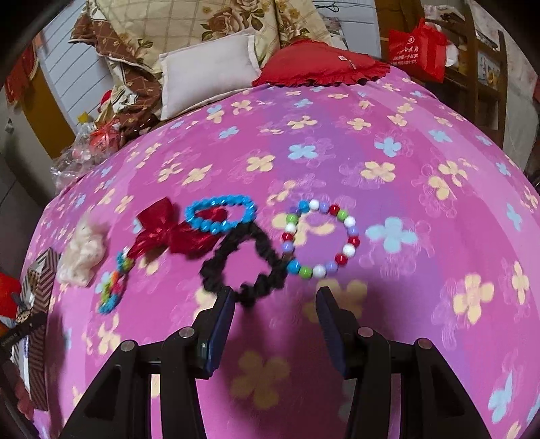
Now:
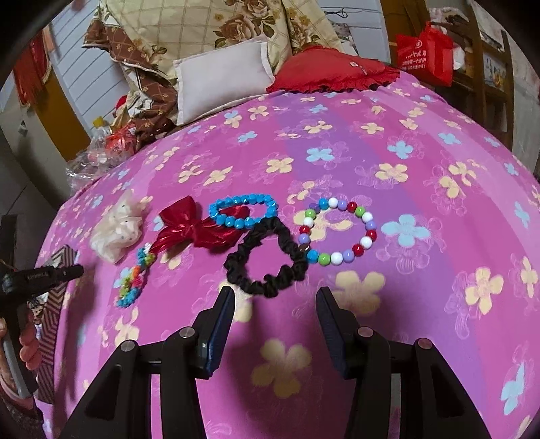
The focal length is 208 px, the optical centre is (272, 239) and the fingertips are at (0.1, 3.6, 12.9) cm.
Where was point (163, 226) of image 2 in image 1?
[141, 229]
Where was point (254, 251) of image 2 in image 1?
[230, 257]
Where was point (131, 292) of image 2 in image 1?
[112, 298]
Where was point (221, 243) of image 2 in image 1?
[197, 249]
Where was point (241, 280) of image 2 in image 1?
[217, 288]
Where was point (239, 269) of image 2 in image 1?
[215, 276]
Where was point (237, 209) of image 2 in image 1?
[214, 212]
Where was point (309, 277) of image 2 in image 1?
[288, 285]
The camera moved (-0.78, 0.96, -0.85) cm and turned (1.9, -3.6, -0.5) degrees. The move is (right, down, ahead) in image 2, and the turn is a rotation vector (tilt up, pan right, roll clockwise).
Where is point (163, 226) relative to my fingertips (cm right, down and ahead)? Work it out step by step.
Same point in image 1: (141, 229)
Lens distortion: too large to triangulate
Depth by eye ≈ 24.3 cm
Right of the camera ≈ -14.1 cm
Down from the camera ≈ -1.6 cm
From the fingertips = (right, down, depth) − fingertips = (-14.1, -1.6, 24.3) − (0.1, 3.6, 12.9) = (-14.2, -5.2, 11.4) cm
Between the fingers? no
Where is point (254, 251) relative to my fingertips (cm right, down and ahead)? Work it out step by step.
Same point in image 1: (230, 257)
Lens distortion: small
Without the rotation = (230, 257) rotated by (-1.9, 3.6, 0.5) degrees = (243, 263)
Parallax in y = 263 − 251 = 12 px
Pixels from centre = 263 − 239 = 24 px
Depth = (focal length × move down − pixels from centre × move ahead) / parallax = (208 × 0.96 − 24 × (-0.85)) / 12 = (199.68 − (-20.4)) / 12 = 220.08 / 12 = 18.3 cm
Right of the camera = (x − centre x) × depth / focal length = (254 − 272) × 18.3 / 208 = -1.6 cm
Down from the camera = (y − centre y) × depth / focal length = (251 − 239) × 18.3 / 208 = 1.1 cm
From the fingertips = (right, down, depth) − fingertips = (-1.6, 1.1, 18.3) − (0.1, 3.6, 12.9) = (-1.7, -2.5, 5.4) cm
Between the fingers? no
